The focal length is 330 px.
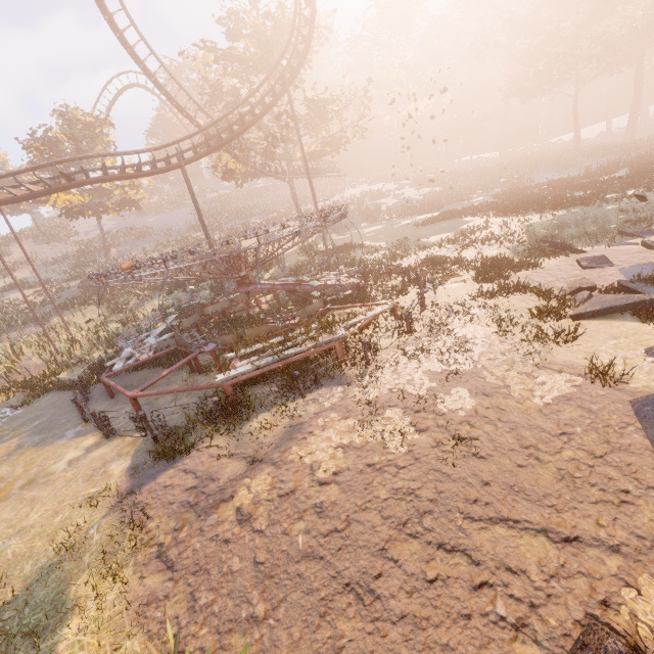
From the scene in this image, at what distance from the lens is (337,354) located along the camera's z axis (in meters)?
9.23

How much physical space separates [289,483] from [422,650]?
2.83 metres

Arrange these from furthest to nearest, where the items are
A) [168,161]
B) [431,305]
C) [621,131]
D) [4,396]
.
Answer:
[621,131]
[168,161]
[4,396]
[431,305]

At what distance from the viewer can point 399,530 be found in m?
4.56

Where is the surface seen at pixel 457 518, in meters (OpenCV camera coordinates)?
(1.80, 2.65, 4.52)

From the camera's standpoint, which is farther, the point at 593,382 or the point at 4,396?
the point at 4,396

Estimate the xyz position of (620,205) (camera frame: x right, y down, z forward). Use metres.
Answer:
(14.56, -6.00, 16.20)

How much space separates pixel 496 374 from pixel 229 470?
19.5 feet

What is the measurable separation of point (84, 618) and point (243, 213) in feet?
174

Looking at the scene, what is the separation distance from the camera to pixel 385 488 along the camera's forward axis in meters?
5.08

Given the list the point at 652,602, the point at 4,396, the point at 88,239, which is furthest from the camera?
the point at 88,239

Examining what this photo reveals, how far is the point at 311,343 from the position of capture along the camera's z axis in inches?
363

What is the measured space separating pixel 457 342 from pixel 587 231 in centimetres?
1300

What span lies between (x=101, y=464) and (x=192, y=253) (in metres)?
5.68

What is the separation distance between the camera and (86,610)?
459 centimetres

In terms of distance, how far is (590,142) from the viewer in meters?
60.3

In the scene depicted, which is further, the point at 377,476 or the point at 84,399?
the point at 84,399

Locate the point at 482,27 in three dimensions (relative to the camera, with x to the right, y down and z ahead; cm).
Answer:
(2471, -4755, 5184)

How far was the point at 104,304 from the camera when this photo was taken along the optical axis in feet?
92.2

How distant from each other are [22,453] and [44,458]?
1.20 metres

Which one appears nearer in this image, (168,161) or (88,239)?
(168,161)

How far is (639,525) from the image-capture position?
406 centimetres

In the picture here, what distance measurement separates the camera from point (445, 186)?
4459 cm
